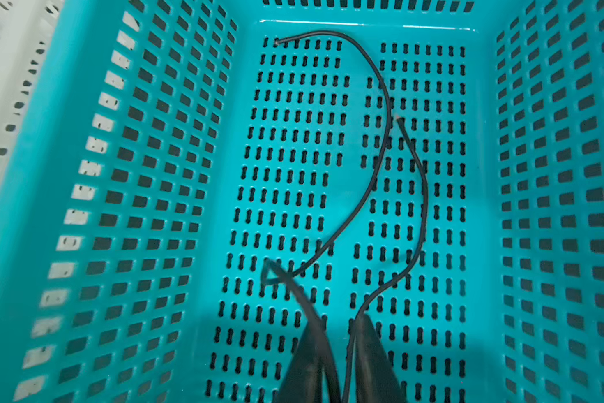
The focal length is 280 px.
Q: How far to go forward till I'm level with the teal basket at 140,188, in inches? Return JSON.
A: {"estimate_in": 2.7}
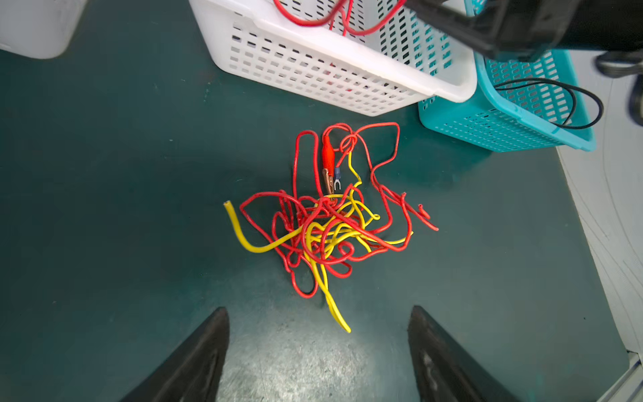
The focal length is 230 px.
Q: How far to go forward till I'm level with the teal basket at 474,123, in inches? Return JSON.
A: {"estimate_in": 9.1}
